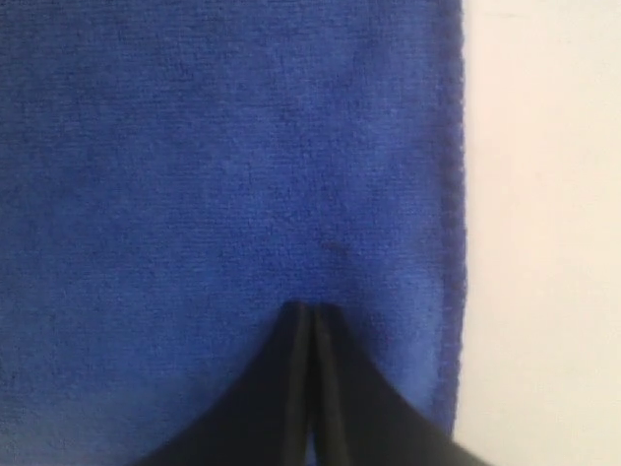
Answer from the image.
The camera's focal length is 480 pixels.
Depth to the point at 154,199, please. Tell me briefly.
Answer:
About 4.3 in.
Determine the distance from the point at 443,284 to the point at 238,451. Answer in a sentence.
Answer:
It comes to 2.7 in.
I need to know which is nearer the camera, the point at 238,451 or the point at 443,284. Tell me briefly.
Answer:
The point at 238,451.
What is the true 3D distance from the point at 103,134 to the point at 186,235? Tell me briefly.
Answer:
Estimated: 1.1 in.
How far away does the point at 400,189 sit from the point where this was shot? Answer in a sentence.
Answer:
It's 4.3 in away.
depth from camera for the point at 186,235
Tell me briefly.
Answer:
Estimated at 4.4 in.
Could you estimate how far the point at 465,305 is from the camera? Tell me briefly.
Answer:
4.8 in or so.
